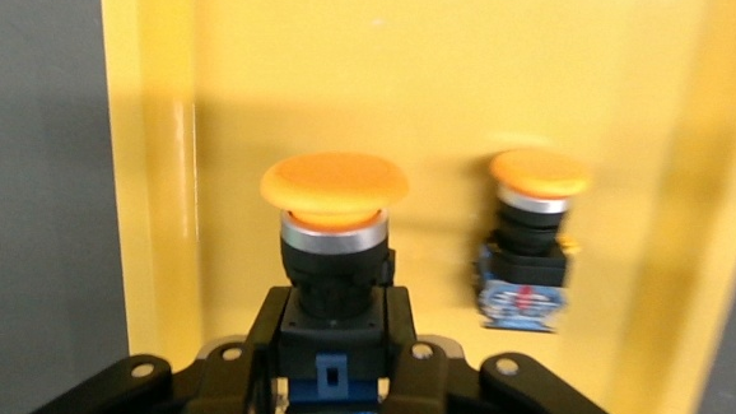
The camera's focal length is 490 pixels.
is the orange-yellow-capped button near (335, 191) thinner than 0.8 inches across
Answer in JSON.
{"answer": false}
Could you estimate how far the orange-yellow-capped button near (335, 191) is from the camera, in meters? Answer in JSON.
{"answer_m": 0.127}
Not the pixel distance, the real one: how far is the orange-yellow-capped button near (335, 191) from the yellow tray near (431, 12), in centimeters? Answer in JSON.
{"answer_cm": 11.7}
